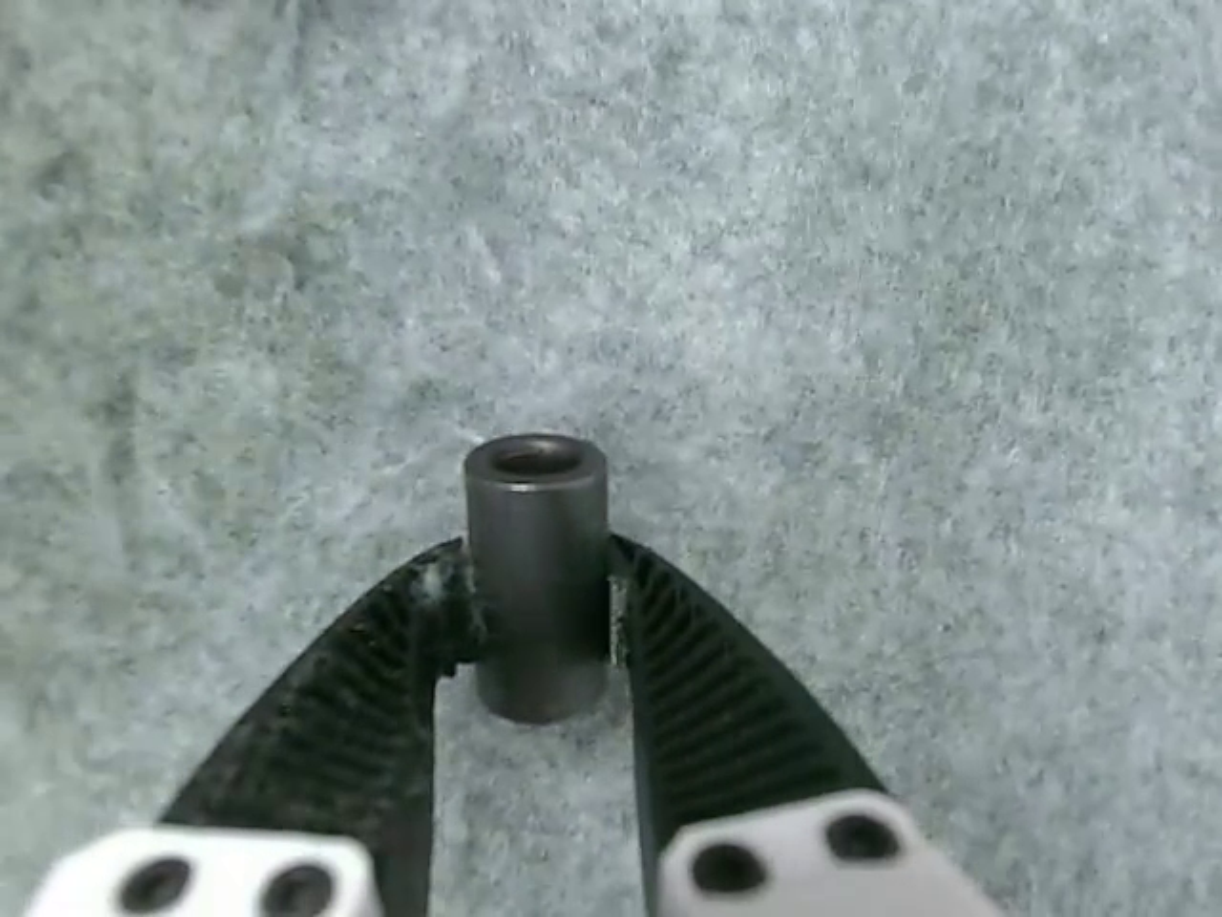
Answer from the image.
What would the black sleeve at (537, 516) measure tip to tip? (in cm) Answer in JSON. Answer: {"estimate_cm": 3.9}
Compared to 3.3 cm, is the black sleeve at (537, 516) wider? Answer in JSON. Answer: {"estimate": false}
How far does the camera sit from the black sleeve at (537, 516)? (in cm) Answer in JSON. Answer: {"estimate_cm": 10.7}
